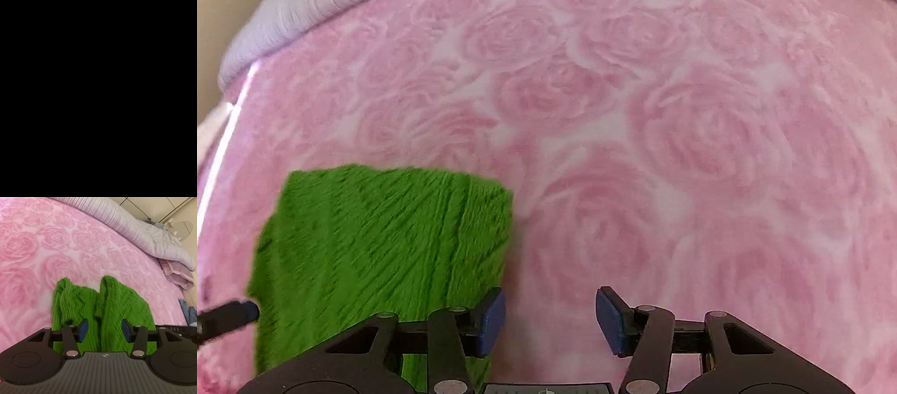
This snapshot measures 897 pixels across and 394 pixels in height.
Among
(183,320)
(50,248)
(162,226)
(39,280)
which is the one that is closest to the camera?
(39,280)

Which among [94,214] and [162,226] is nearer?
[94,214]

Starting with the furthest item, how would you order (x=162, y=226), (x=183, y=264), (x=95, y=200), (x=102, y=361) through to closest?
1. (x=162, y=226)
2. (x=183, y=264)
3. (x=95, y=200)
4. (x=102, y=361)

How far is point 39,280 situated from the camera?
0.199 m

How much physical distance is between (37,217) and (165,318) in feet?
2.177

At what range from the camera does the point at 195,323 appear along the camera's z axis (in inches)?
21.84

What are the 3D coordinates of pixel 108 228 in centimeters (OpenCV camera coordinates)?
(5.4, -37.9, 56.2)

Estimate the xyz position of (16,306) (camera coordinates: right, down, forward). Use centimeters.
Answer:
(-13.5, 1.9, 14.8)

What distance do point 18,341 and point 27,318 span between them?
4.1 cm

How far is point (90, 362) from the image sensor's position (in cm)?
5.4

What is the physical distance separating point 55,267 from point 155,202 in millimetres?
2264

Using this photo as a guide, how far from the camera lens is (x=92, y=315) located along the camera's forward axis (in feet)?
0.599

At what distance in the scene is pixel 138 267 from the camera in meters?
0.547

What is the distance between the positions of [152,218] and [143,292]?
209.4 cm

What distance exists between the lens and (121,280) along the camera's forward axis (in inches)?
15.10

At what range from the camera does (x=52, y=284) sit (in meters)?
0.214

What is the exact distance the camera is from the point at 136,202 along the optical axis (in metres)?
1.413

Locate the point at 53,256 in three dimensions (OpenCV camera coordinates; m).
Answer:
(-0.113, -0.096, 0.254)

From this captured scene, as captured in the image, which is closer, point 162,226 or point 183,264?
point 183,264

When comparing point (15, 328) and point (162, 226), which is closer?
point (15, 328)

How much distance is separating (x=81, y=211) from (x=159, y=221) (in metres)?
2.030

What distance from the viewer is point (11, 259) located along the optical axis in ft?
0.579

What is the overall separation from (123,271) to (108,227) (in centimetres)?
33.6
